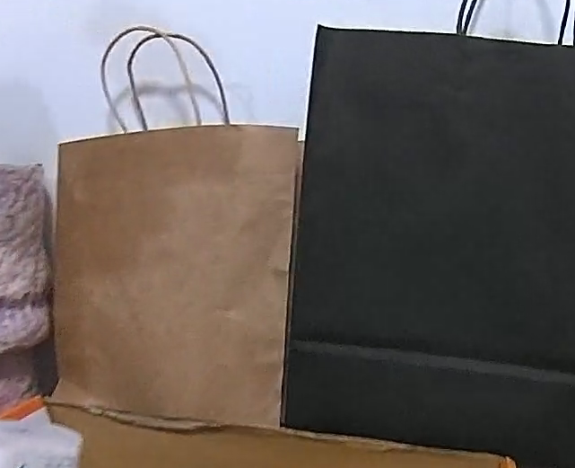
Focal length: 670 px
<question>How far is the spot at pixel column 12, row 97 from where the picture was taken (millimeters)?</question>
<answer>Maybe 585 mm.</answer>
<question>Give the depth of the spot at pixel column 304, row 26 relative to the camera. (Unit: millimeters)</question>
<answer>Around 517 mm.</answer>
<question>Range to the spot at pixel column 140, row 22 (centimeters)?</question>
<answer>The depth is 55.1 cm.</answer>
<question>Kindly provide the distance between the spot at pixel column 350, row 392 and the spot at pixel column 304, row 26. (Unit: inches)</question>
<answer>About 11.4 in.</answer>
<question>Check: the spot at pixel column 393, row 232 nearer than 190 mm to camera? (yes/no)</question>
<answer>no</answer>
